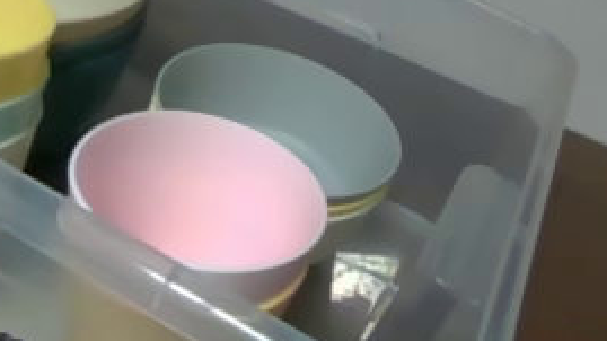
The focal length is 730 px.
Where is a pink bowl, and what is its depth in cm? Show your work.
Position in the image: (183, 175)
Opposite edges: (93, 129), (311, 247)
Size in pixels = √((311 - 93)² + (247 - 129)²) = 248 px
Actual size ≈ 7.1 cm
Depth = focal length × actual size / size in pixels = 730 × 7.1 / 248 = 20.9 cm
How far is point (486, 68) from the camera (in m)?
0.383
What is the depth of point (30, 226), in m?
0.148
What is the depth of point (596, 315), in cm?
41.3
